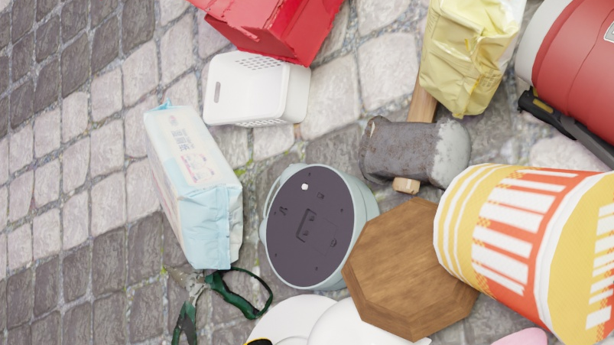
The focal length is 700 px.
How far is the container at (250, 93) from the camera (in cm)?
77.0
